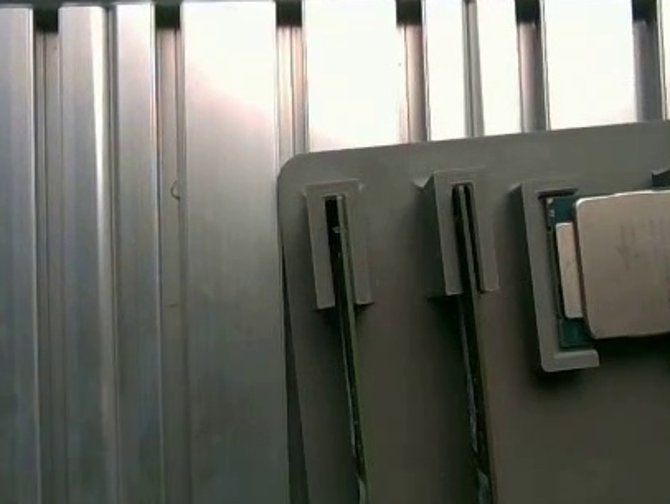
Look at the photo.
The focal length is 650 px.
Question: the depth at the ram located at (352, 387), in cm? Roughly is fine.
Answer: Approximately 19 cm

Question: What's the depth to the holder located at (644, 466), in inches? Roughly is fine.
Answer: Approximately 8 in

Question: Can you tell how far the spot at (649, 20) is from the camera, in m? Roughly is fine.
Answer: Approximately 0.23 m

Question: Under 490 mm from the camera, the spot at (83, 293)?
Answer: Yes

